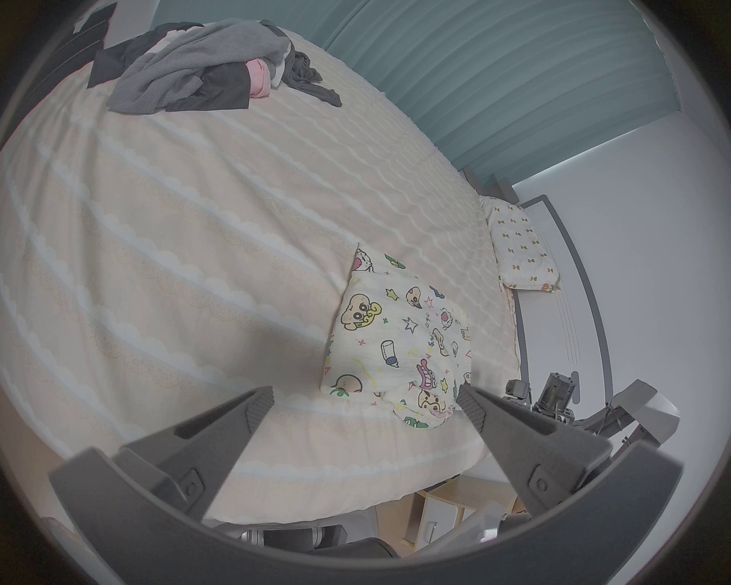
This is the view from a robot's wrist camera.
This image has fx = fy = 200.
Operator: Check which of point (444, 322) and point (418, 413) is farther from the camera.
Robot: point (444, 322)
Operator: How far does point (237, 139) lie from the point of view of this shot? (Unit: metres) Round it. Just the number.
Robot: 0.21
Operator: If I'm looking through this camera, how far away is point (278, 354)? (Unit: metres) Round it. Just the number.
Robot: 0.19
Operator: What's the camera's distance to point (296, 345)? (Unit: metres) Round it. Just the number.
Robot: 0.20
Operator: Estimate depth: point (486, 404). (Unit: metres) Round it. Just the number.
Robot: 0.07
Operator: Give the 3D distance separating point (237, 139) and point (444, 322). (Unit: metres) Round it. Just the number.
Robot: 0.45
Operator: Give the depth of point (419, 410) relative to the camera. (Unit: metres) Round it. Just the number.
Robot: 0.25
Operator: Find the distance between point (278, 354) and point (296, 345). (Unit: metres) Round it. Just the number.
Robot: 0.02
